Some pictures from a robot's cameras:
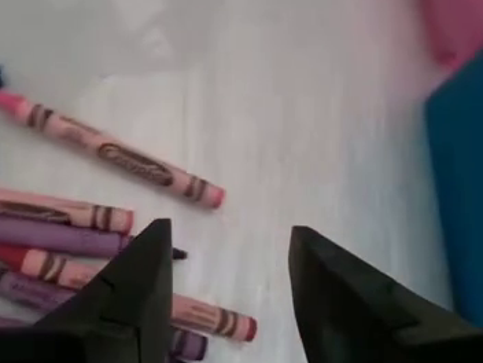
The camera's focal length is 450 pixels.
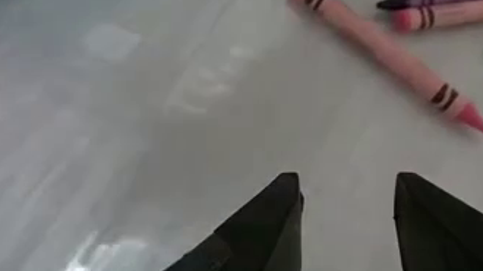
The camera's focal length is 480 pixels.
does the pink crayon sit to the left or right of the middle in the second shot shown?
right
